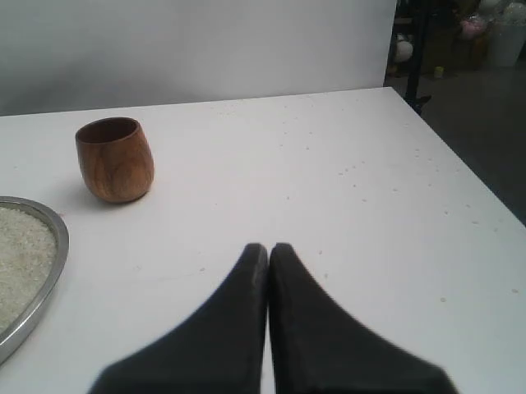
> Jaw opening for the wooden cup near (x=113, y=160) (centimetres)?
7.3 centimetres
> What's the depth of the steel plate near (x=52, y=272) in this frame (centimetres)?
32.5 centimetres or so.
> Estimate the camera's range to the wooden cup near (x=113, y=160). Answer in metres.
Somewhere near 0.411 metres.
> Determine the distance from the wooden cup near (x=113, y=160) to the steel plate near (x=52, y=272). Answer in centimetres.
roughly 12.8 centimetres
